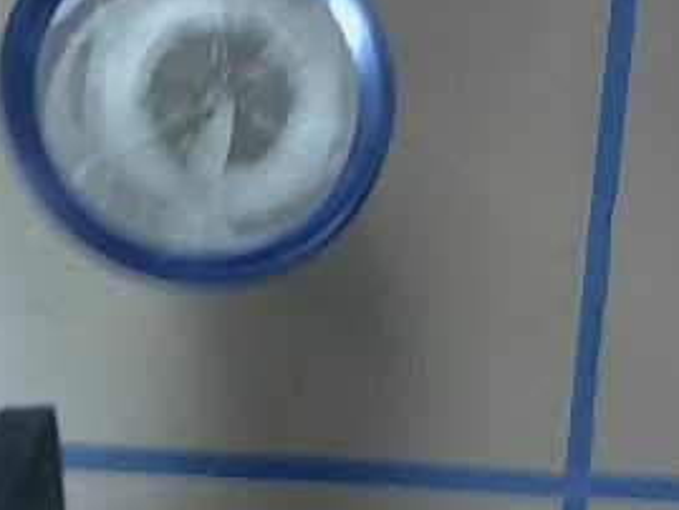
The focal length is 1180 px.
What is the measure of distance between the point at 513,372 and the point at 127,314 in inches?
5.87

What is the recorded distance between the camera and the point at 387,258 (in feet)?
1.48

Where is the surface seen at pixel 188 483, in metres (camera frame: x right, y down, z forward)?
(-0.058, 0.086, 0.457)

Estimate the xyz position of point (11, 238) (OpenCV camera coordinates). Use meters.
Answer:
(-0.122, -0.006, 0.439)

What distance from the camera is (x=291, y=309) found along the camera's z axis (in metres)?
0.45

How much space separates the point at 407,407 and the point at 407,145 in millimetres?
101

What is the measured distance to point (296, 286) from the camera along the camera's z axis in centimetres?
45.0

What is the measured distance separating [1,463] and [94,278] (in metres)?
0.32

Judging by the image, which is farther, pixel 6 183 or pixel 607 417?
pixel 607 417

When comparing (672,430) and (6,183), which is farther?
(672,430)

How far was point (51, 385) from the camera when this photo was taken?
0.45m

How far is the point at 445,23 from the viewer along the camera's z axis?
44.1 centimetres

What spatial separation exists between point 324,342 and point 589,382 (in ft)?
0.34

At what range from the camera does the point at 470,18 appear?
0.44 meters

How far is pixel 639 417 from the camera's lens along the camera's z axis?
46.9 centimetres

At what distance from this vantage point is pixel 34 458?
136mm

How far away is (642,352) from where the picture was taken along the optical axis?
46.5cm

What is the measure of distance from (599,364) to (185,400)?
0.16m

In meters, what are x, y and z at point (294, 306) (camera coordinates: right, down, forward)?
(-0.017, 0.019, 0.451)

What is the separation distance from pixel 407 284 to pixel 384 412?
0.05 m
